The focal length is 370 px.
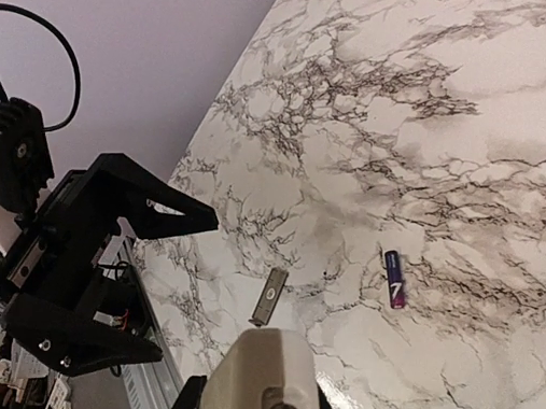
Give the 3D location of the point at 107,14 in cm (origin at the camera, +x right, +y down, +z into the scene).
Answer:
(-32.2, -38.0, 61.9)

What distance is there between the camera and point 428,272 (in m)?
0.245

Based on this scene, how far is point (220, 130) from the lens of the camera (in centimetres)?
62.3

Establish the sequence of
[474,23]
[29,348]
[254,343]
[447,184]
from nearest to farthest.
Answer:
[254,343], [29,348], [447,184], [474,23]

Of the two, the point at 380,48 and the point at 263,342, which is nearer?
the point at 263,342

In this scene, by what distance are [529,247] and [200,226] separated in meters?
0.207

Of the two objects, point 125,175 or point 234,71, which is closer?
point 125,175

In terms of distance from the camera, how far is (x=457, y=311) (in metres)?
0.215

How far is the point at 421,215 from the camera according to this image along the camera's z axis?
268 millimetres

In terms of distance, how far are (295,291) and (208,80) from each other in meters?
0.568

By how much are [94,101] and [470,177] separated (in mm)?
669

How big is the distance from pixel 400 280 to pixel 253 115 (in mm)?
369

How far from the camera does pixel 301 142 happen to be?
428 millimetres

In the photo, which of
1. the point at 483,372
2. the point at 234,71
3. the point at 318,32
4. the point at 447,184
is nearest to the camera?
the point at 483,372

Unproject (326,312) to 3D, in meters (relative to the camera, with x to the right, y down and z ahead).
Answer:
(0.045, 0.089, 0.297)

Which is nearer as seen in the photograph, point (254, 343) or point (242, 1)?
point (254, 343)

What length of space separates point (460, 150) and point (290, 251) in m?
0.186

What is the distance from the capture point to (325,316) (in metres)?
0.296

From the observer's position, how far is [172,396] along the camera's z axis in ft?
1.312

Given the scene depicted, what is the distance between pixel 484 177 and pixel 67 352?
290 mm

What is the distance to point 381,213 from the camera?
0.299 metres

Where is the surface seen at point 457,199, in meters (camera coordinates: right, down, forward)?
(0.134, -0.003, 0.248)

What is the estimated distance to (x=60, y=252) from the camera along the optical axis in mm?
196
